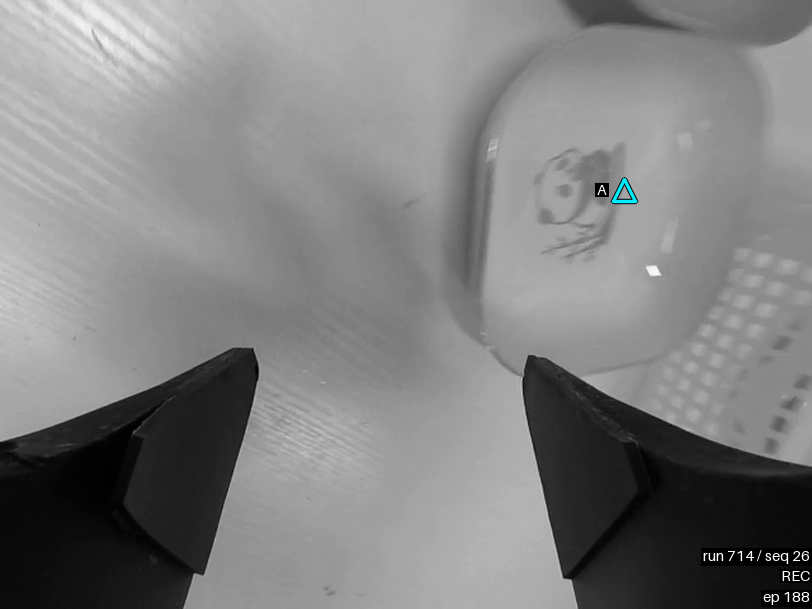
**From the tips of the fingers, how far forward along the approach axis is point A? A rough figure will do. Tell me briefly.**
That'd be 118 millimeters.

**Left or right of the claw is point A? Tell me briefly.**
My answer: right.

